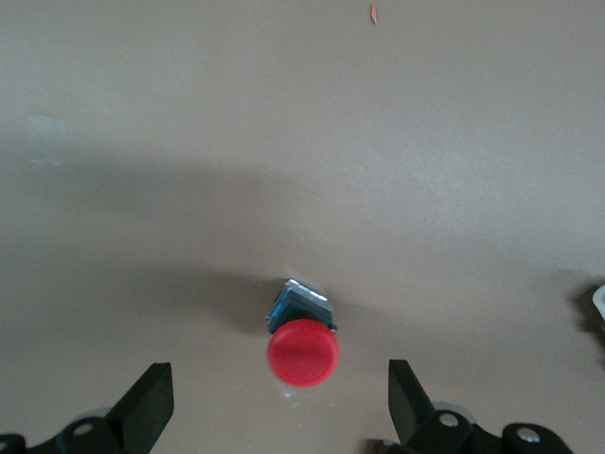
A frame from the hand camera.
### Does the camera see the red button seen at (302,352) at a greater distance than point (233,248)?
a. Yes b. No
b. No

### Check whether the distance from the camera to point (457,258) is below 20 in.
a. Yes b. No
a. Yes

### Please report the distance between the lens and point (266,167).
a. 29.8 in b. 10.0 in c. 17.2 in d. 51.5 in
b. 10.0 in

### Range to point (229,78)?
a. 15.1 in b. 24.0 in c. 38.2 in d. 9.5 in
d. 9.5 in

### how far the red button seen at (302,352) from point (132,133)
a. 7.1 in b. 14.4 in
a. 7.1 in

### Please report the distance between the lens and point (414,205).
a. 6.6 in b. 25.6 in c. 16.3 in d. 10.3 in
d. 10.3 in

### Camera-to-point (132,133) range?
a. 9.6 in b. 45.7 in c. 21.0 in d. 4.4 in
a. 9.6 in

